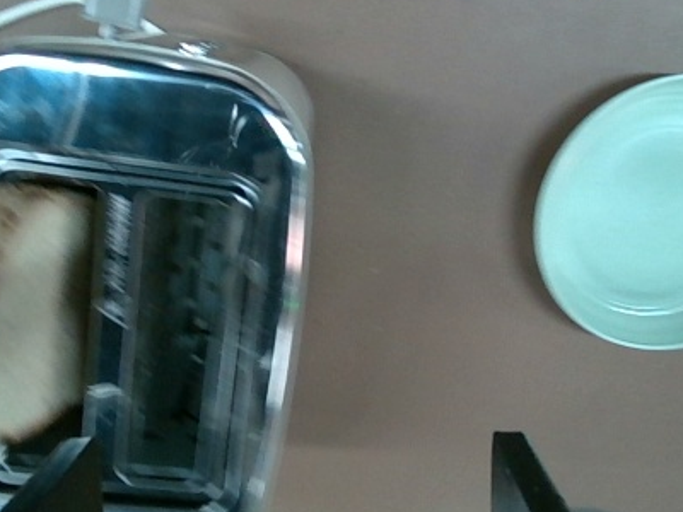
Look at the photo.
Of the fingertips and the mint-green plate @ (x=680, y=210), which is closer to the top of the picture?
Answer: the mint-green plate @ (x=680, y=210)
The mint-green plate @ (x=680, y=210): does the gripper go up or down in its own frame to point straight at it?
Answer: up
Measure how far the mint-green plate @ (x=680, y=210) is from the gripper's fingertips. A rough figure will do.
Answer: 0.40 meters
